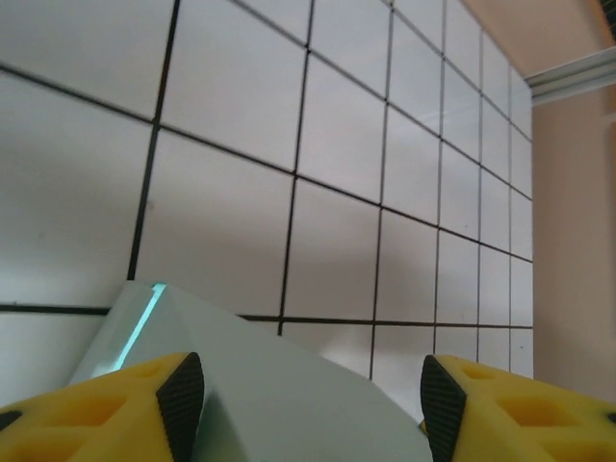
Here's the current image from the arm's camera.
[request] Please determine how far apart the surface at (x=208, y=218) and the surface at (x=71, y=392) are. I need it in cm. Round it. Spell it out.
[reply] Sixteen centimetres.
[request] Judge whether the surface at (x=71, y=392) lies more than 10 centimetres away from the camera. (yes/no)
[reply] No.
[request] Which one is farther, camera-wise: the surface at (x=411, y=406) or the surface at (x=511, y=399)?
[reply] The surface at (x=411, y=406).
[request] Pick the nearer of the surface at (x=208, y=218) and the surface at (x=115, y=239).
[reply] The surface at (x=115, y=239).
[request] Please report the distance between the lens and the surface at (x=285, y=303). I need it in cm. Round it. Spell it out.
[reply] Twenty-six centimetres.
